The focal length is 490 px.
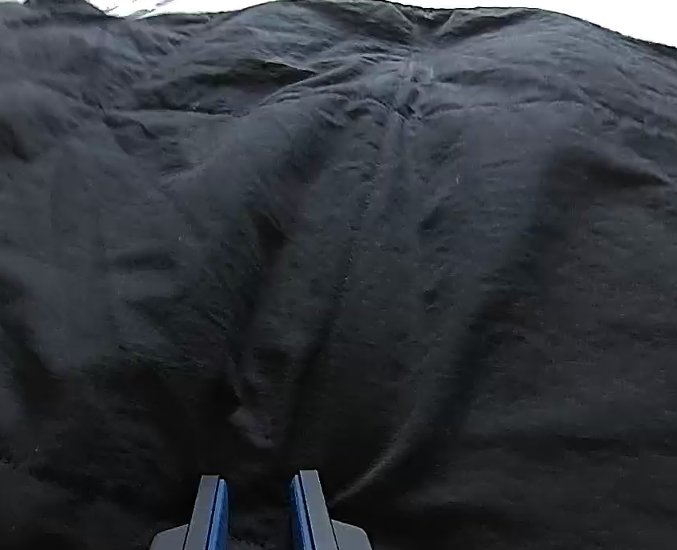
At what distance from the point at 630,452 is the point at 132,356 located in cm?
12.7

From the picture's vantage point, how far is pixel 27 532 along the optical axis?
92 mm

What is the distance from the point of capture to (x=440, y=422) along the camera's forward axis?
0.365 feet

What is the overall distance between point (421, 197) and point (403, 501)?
3.59 inches

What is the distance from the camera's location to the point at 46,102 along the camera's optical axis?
0.566 feet

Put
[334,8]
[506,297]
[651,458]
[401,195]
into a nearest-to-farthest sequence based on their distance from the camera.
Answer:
[651,458]
[506,297]
[401,195]
[334,8]

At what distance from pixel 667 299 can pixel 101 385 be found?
0.509 ft

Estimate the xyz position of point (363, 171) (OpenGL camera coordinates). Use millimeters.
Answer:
(9, 35, -164)

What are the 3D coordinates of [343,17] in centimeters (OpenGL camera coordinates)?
(0.9, 16.2, -28.0)

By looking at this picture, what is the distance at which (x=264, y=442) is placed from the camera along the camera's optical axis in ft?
0.38

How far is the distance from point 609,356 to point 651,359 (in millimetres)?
13

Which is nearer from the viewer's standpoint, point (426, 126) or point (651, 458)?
point (651, 458)

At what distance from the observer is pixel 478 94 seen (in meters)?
0.19

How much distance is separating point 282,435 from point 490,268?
71 mm

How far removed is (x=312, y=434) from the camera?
0.12 metres

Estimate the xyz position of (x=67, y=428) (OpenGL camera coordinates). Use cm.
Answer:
(-6.8, -3.7, -10.7)

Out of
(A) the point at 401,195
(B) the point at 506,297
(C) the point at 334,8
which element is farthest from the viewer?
(C) the point at 334,8

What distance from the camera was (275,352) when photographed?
12.7 centimetres

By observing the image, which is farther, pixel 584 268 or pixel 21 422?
pixel 584 268

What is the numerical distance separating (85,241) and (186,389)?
59mm

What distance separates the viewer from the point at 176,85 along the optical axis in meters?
0.21

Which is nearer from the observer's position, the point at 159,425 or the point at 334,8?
the point at 159,425

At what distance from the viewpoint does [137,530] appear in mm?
102
